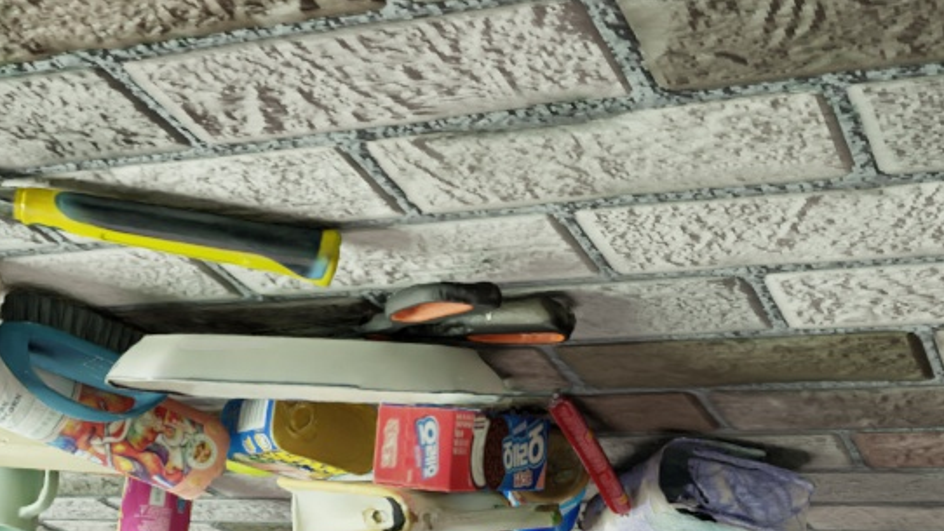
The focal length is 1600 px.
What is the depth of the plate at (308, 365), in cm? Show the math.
Opposite edges: (109, 373), (508, 385)
True size across the view ≈ 26.3 cm
Size in the image = √((508 − 109)² + (385 − 373)²) = 399 px
Distance from the camera = focal length × true size / size in the image = 1600 × 26.3 / 399 = 105.5 cm
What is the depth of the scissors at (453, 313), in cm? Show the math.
Opposite edges: (365, 305), (576, 321)
True size across the view ≈ 13.1 cm
Size in the image = √((576 − 365)² + (321 − 305)²) = 212 px
Distance from the camera = focal length × true size / size in the image = 1600 × 13.1 / 212 = 98.9 cm
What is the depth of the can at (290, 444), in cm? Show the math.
Opposite edges: (221, 419), (376, 426)
True size across the view ≈ 12.0 cm
Size in the image = √((376 − 221)² + (426 − 419)²) = 155 px
Distance from the camera = focal length × true size / size in the image = 1600 × 12.0 / 155 = 123.9 cm
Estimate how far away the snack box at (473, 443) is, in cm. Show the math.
Opposite edges: (374, 446), (548, 454)
True size across the view ≈ 12.1 cm
Size in the image = √((548 − 374)² + (454 − 446)²) = 174 px
Distance from the camera = focal length × true size / size in the image = 1600 × 12.1 / 174 = 111.3 cm
